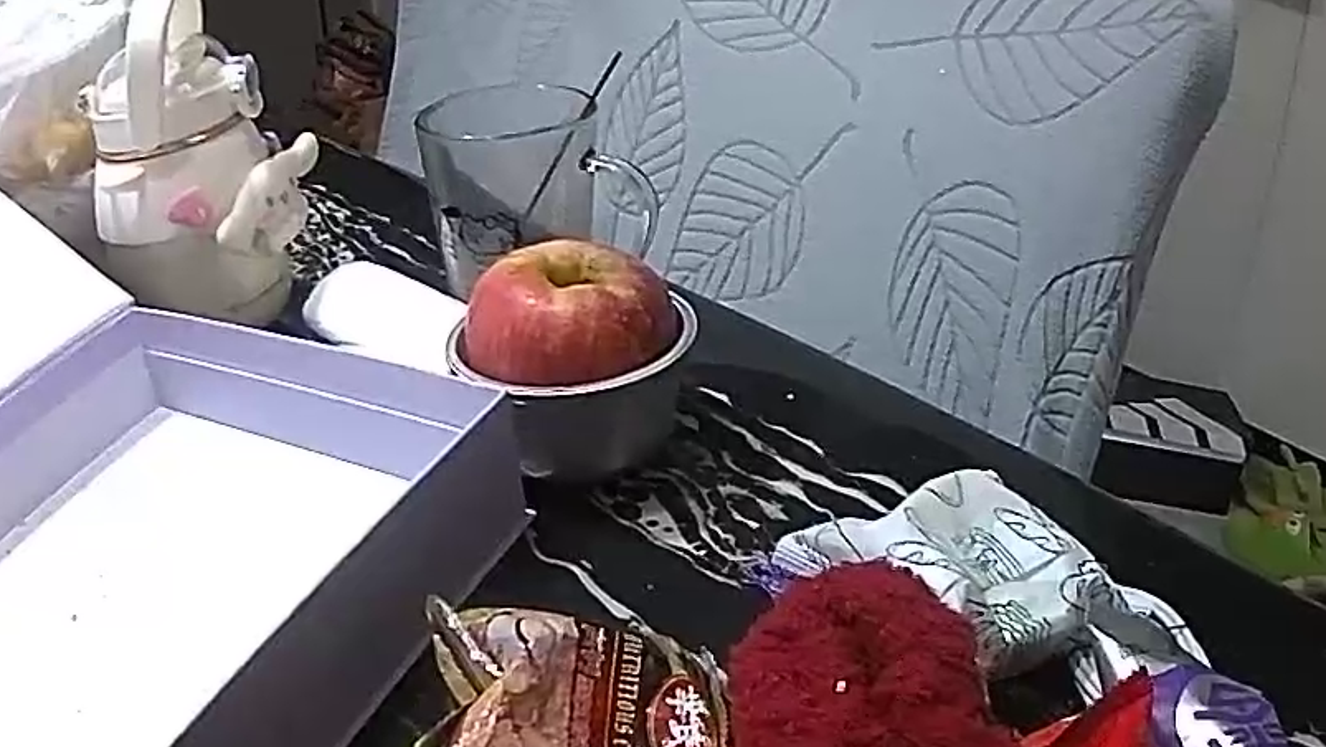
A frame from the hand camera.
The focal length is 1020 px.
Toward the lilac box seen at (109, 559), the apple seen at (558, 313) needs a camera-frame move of 0.191 m to the left, 0.090 m down and 0.005 m forward.
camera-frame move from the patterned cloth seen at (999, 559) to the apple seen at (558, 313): 0.145 m to the left, 0.085 m up and 0.041 m forward
